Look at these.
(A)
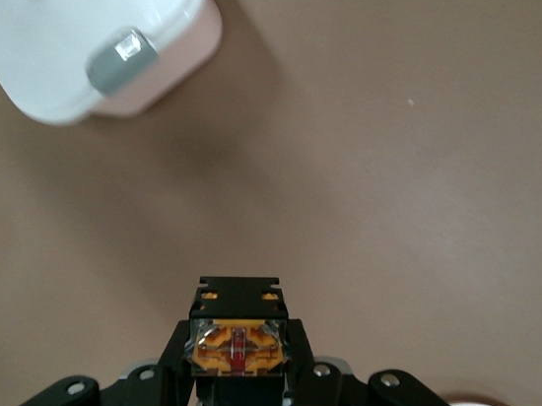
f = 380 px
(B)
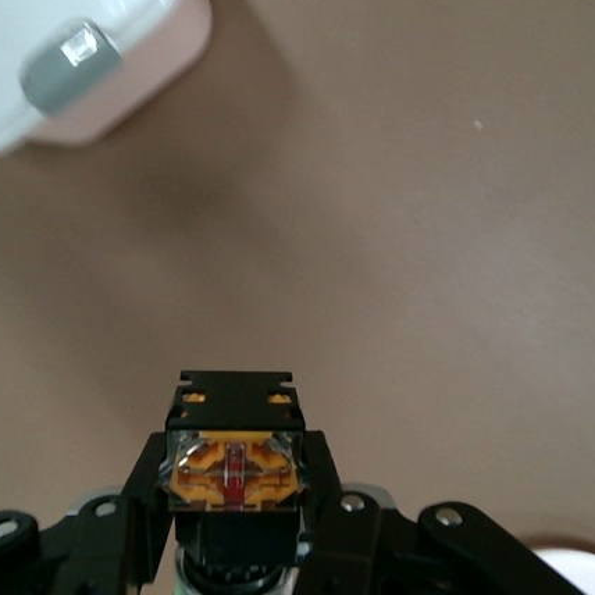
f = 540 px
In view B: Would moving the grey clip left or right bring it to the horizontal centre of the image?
Right

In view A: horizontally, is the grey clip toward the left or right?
Left

